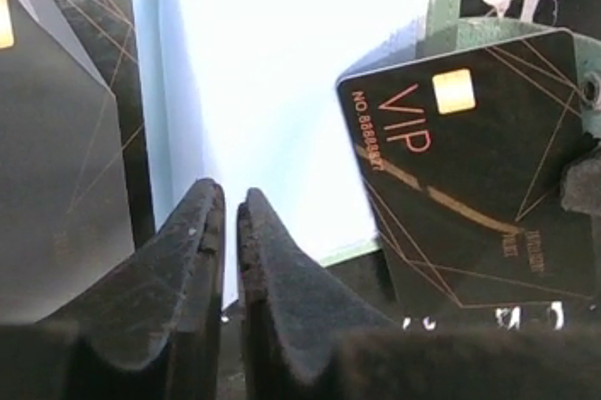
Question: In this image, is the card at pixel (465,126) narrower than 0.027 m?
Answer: No.

